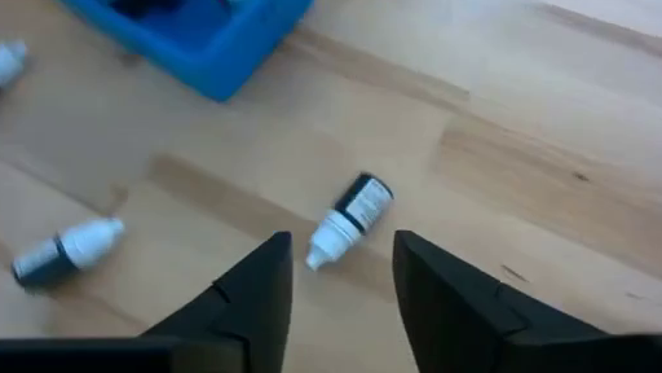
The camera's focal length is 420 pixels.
What distance is there between the point at (576, 303) and the blue tray at (224, 40)?
A: 9.5 centimeters B: 4.9 centimeters C: 18.6 centimeters
-> C
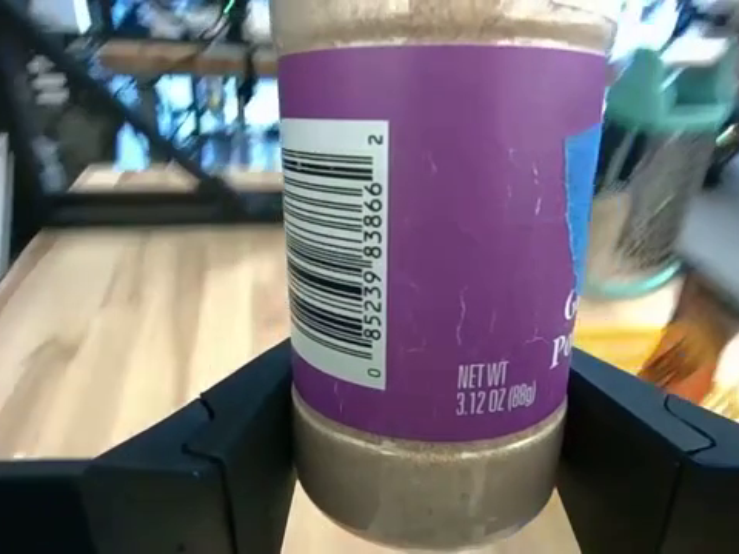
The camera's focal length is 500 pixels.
What distance is there between the point at (260, 439) and the spice jar at (428, 263)?
A: 1.9 centimeters B: 1.0 centimeters C: 3.7 centimeters D: 7.2 centimeters
-> C
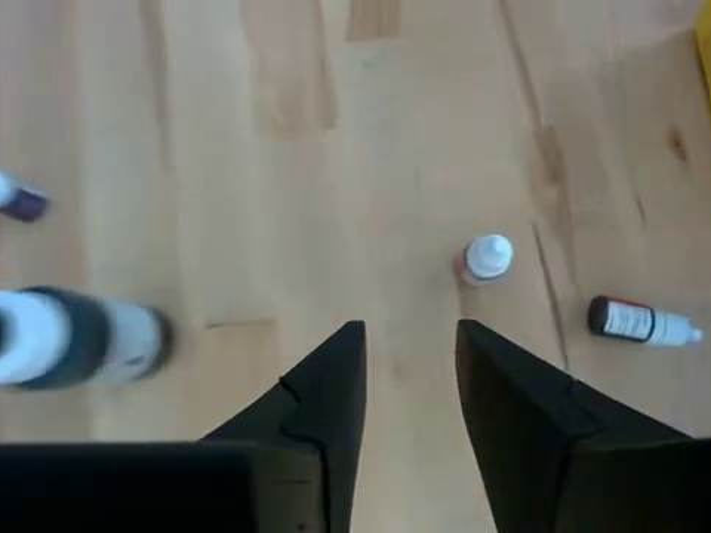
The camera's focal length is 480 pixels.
What distance is there between the point at (674, 273) and the wooden bench at (347, 148)?
A: 10.8 centimeters B: 17.3 centimeters C: 44.5 centimeters D: 27.7 centimeters
-> B
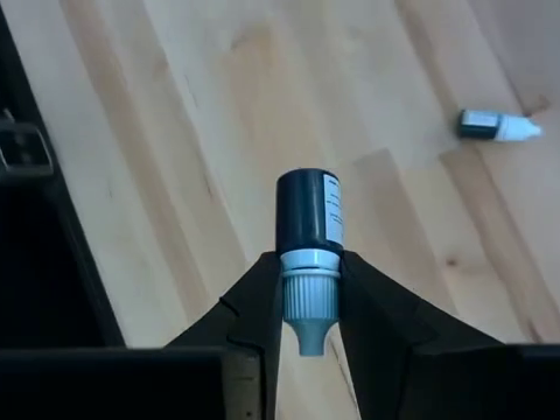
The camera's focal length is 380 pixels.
What distance is there between the nozzle at (309, 338) and the small bottle at (309, 210)?
A: 3.2 centimeters B: 1.6 centimeters
-> A
